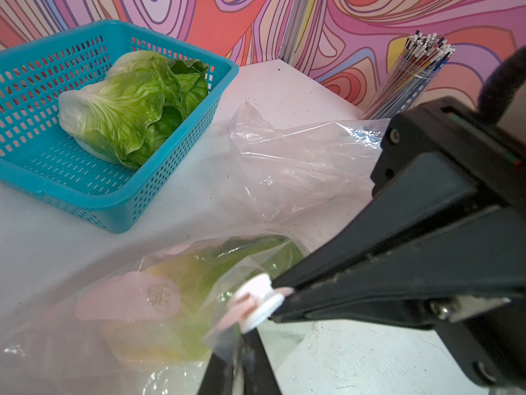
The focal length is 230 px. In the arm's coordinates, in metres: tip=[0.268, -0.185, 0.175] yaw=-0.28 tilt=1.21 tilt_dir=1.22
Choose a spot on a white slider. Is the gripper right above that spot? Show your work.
White slider: at (257, 302)
Going straight down, the gripper lands at: (237, 335)
Gap right in the picture ≈ 0.003 m
Gap up in the picture ≈ 0.005 m
Picture right, in the arm's axes = (cos(yaw), sin(yaw)) = (cos(-0.28), sin(-0.28)) = (0.961, -0.276)
Picture up, in the arm's axes = (-sin(yaw), cos(yaw)) = (0.276, 0.961)
Move = gap right · picture right + gap up · picture up = 0.003 · (0.961, -0.276) + 0.005 · (0.276, 0.961) = (0.004, 0.004) m
New position = tip + move = (0.268, -0.185) + (0.004, 0.004) = (0.272, -0.181) m
Length of the move = √(0.004² + 0.004²) = 0.006 m
Lined up (within 0.02 m)? 0.006 < 0.02, so yes
